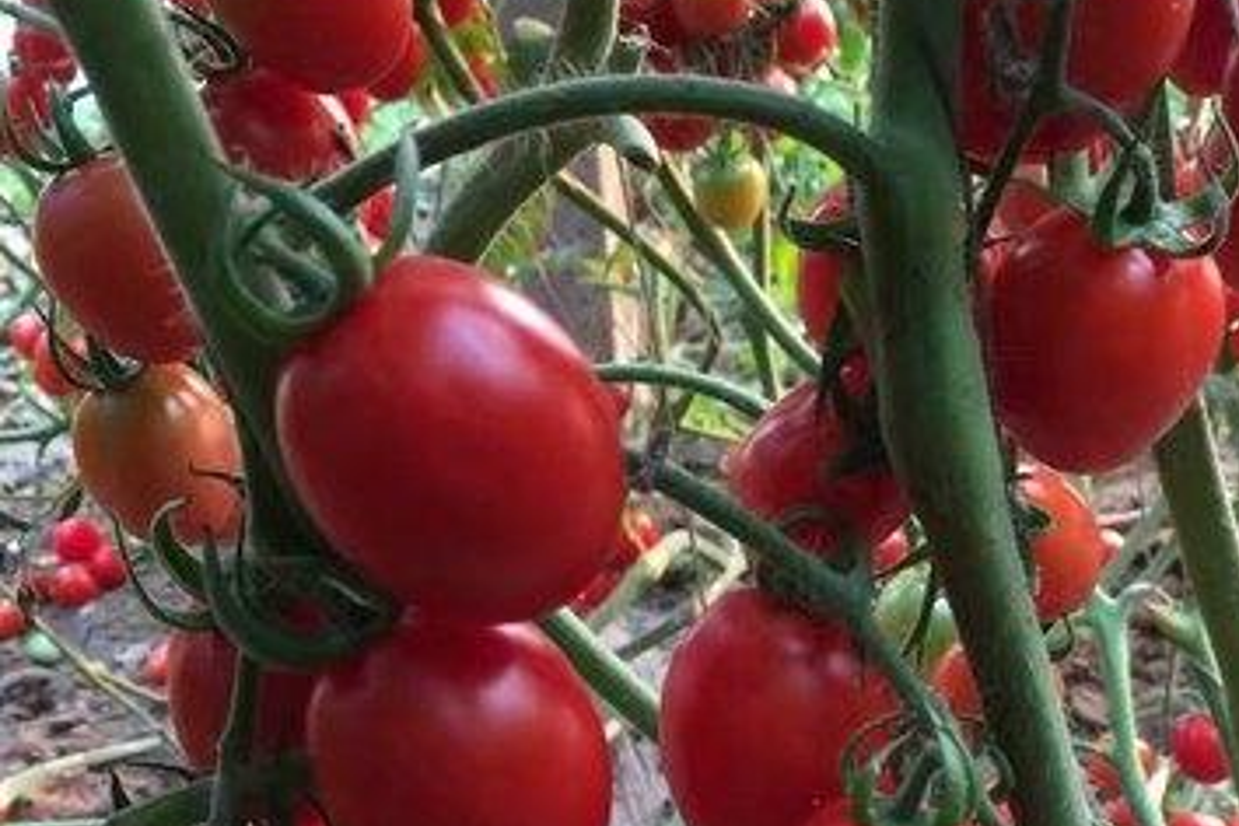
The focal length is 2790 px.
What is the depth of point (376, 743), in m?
0.28
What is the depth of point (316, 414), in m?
0.26
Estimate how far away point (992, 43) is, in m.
0.29
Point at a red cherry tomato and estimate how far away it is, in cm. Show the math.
Pixel: (446, 449)
Edge pixels: (344, 313), (575, 589)
Size in the image = sqrt((575 - 344)**2 + (589 - 313)**2) = 360 px
Physical size ~ 3.4 cm
Depth = focal length * physical size / size in the image = 2790 * 3.4 / 360 = 26.4 cm
